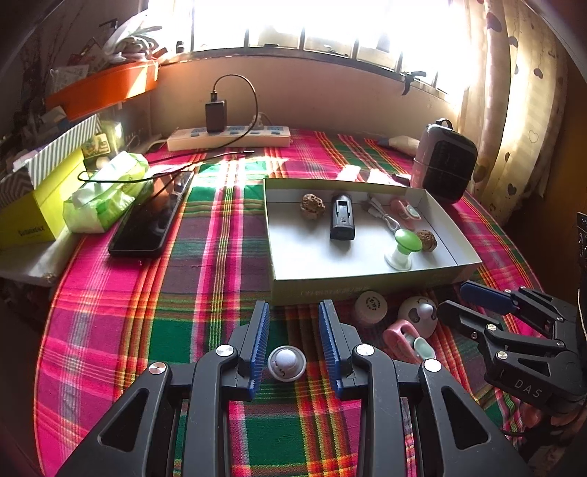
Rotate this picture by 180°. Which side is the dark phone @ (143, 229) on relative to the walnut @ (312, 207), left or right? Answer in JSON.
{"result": "right"}
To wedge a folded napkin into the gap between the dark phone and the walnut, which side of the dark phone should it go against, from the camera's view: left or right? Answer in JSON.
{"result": "right"}
